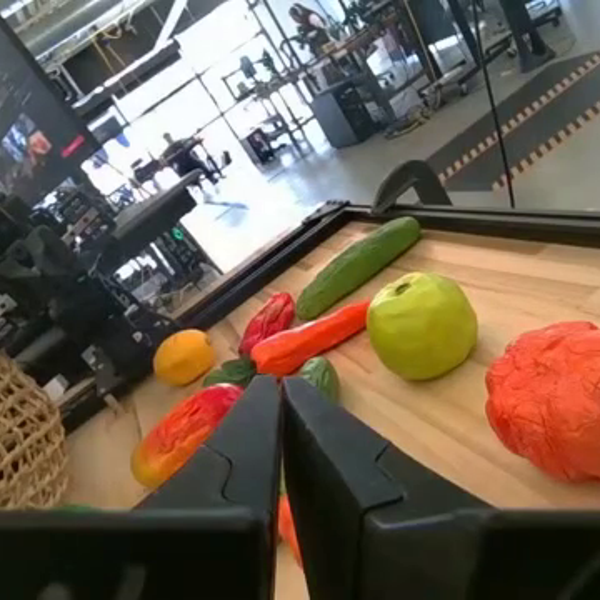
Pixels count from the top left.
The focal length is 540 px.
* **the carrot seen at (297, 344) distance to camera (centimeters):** 48.3
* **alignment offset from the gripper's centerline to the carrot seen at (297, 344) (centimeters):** 4.7 to the right, then 14.8 down
